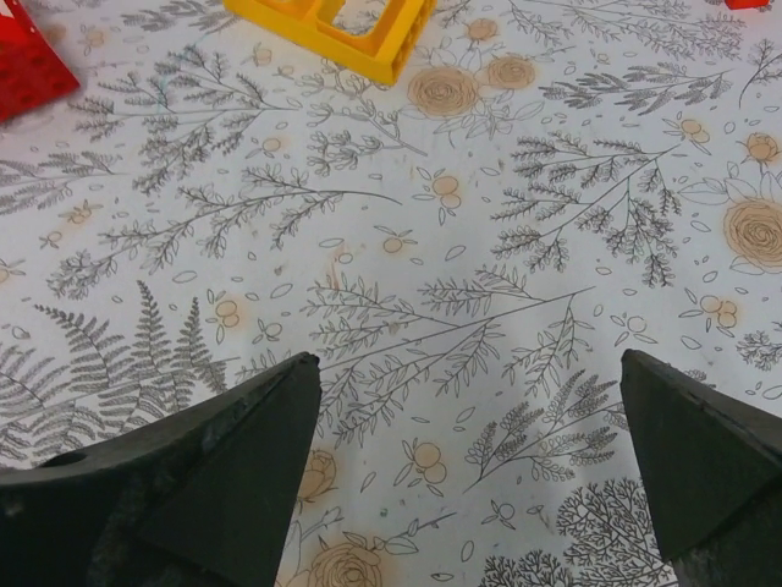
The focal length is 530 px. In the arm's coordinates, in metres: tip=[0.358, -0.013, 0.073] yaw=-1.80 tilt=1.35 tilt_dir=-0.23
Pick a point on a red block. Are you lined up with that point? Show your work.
Red block: at (15, 80)
Where the gripper would land if lowered straight down: (467, 426)
Gap right in the image ≈ -0.224 m
Gap up in the image ≈ 0.163 m
Image right, in the arm's axes = (cos(yaw), sin(yaw)) = (cos(-1.80), sin(-1.80)) = (-0.227, -0.974)
Image up, in the arm's axes = (-sin(yaw), cos(yaw)) = (0.974, -0.227)
Move = gap right × image right + gap up × image up = -0.224 × (-0.227, -0.974) + 0.163 × (0.974, -0.227) = (0.210, 0.181) m
Goal = tip + move = (0.358, -0.013) + (0.210, 0.181) = (0.568, 0.168) m
Length of the move = √(0.210² + 0.181²) = 0.277 m
Lined up (within 0.02 m)? 0.277 ≥ 0.02, so no
